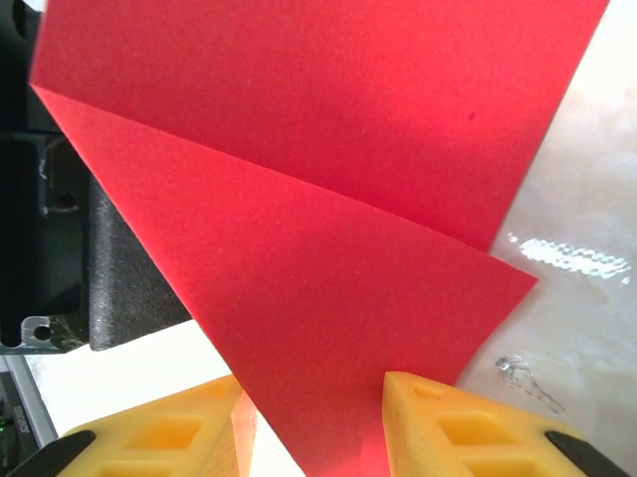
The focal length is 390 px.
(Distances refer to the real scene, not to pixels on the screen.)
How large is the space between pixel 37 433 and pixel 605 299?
0.423 m

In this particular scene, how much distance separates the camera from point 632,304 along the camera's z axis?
3.00 inches

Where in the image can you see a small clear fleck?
[523,378]

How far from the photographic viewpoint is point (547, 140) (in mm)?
88

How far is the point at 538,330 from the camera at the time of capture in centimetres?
8.7

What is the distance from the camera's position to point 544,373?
3.37 inches

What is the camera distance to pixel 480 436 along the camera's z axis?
71 mm

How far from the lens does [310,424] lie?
92 millimetres

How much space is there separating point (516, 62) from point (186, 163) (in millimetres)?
73

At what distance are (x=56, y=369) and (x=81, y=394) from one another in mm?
62

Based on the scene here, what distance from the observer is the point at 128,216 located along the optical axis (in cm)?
6.2

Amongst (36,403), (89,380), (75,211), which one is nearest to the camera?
(75,211)

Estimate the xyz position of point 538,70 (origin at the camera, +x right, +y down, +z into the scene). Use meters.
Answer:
(0.048, -0.038, 0.085)

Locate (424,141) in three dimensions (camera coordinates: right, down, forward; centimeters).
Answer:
(2.3, -2.2, 8.5)

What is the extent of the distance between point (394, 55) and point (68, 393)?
336 mm

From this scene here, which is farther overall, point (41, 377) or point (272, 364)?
point (41, 377)

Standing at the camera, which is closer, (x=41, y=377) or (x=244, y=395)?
(x=244, y=395)

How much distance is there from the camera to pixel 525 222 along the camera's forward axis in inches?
3.55
